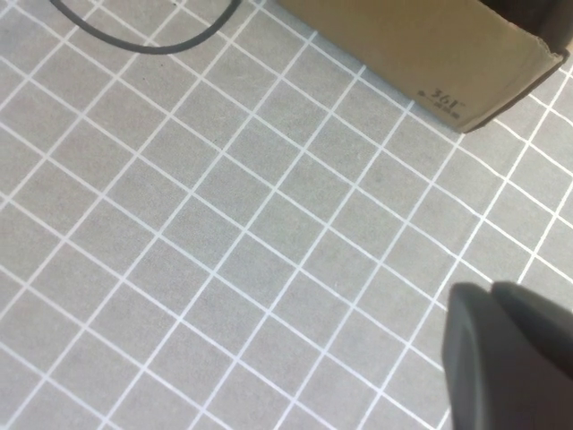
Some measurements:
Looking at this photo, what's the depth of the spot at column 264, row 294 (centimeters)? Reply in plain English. The spot at column 264, row 294 has a depth from the camera of 38.7 cm.
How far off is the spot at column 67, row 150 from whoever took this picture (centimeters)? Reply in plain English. The depth at the spot at column 67, row 150 is 38.9 cm.
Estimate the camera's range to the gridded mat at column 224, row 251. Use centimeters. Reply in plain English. Relative to the camera, the gridded mat at column 224, row 251 sits at a depth of 39.0 cm.
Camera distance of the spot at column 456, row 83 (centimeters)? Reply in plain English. The camera sees the spot at column 456, row 83 at a depth of 39.4 cm.
